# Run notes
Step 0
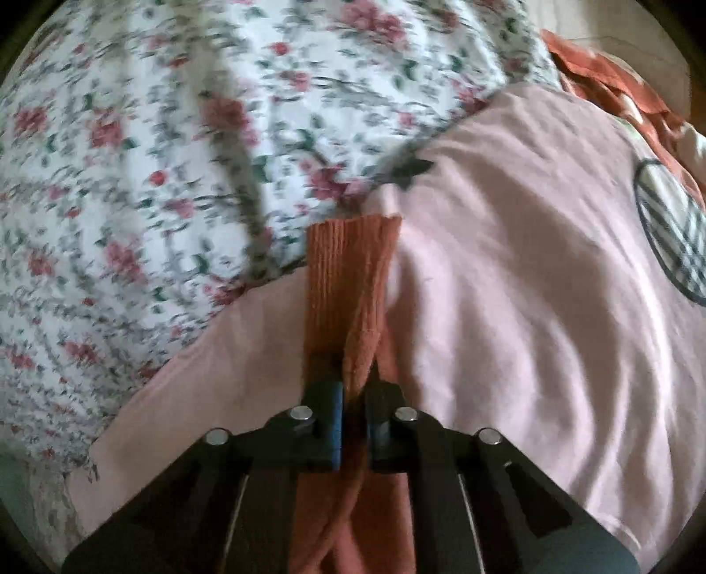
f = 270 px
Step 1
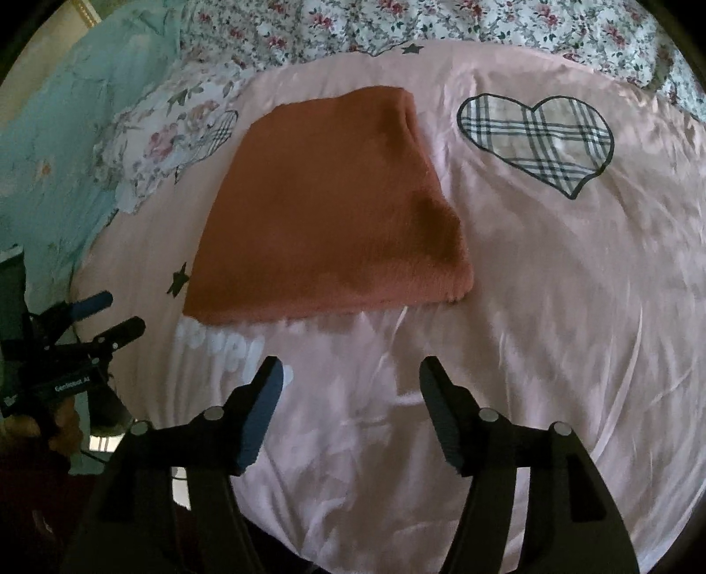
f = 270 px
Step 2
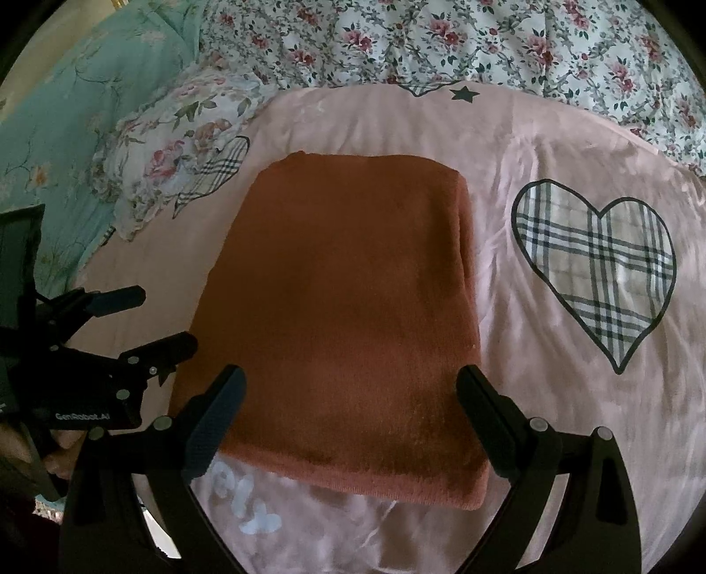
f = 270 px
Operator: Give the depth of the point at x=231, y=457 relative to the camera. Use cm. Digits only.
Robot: 15.6
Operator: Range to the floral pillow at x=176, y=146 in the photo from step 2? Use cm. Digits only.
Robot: 40.9
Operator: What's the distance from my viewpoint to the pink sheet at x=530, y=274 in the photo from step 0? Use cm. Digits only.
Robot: 12.4
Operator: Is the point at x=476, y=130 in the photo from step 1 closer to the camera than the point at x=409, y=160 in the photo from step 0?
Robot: No.
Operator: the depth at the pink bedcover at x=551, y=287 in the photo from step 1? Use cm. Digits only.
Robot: 14.4
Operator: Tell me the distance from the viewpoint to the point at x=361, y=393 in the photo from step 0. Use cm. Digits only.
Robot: 10.1
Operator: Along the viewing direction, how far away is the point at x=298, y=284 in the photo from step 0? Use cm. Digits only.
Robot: 19.0
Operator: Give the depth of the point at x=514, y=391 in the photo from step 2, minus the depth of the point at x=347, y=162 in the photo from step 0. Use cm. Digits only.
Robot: -3.3
